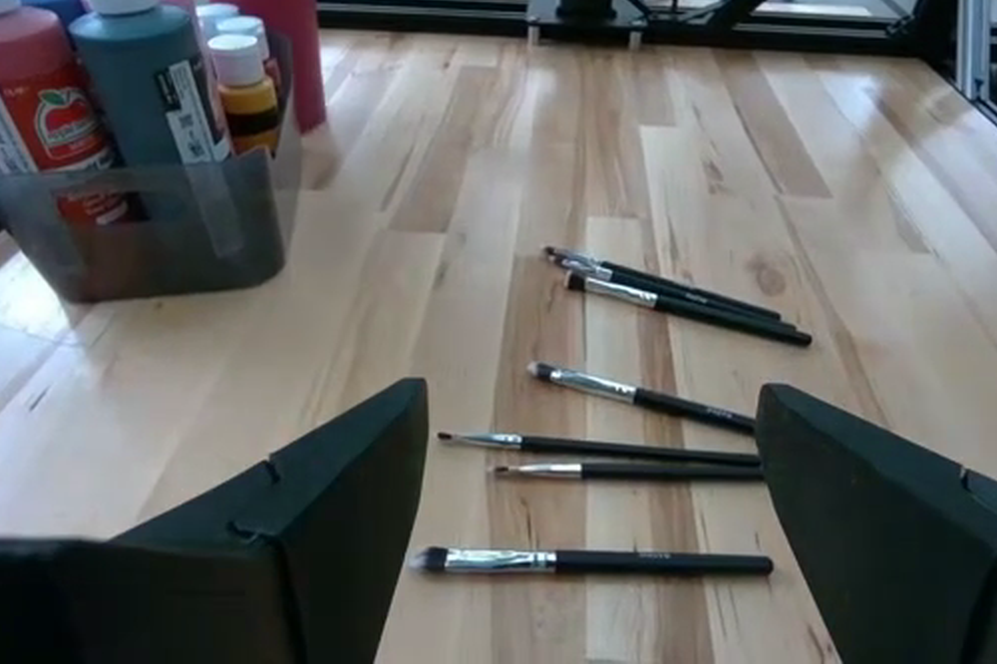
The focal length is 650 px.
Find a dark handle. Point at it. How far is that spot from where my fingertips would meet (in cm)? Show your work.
Where the fingertips would meet: pixel (596, 424), depth ~ 11.0 cm
Dark handle: pixel (579, 563), depth ~ 24.4 cm
Ahead = object depth - fingertip depth = 24.4 - 11.0 = 13.4 cm
Right of the fingertips ~ 0.6 cm
Down from the fingertips ~ 7.6 cm
Straight-line distance = sqrt(ahead**2 + right**2 + down**2) = sqrt(13.4**2 + 0.6**2 + 7.6**2) = 15.4 cm
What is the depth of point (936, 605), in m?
0.066
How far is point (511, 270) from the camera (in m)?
0.386
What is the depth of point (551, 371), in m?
0.318
